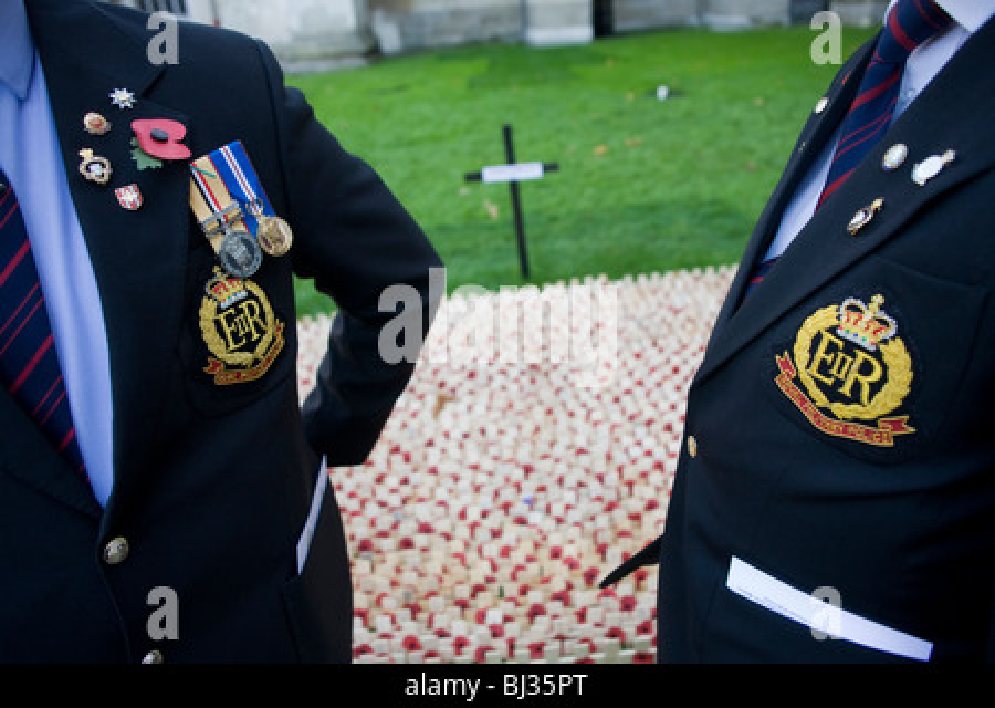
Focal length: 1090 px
* **depth of the crown emblem on badge at (865, 324):** 71 centimetres
* **d(the crown emblem on badge at (865, 324), the blazer sleeve at (348, 273)):** 42 centimetres
* **excess range of the blazer sleeve at (348, 273) relative to the blazer breast pocket at (876, 359):** 21 centimetres
* **depth reading for the military medal at (222, 220):** 80 centimetres
* **the point at (36, 60) range from camera:** 76 centimetres
* **the point at (248, 255) distance from lens:** 81 centimetres
* **the point at (257, 116) camera distance:** 84 centimetres
* **range to the point at (810, 242):** 76 centimetres
